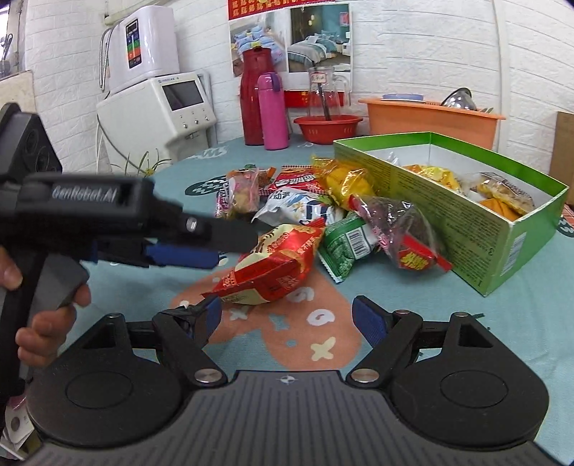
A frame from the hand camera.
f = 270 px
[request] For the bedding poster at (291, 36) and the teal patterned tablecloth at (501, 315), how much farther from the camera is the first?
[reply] Around 49.5 cm.
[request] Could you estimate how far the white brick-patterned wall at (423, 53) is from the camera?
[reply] Around 55.8 cm.
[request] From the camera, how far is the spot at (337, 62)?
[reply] Around 65.1 cm.
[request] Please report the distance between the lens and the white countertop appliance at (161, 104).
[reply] Around 69.3 cm.
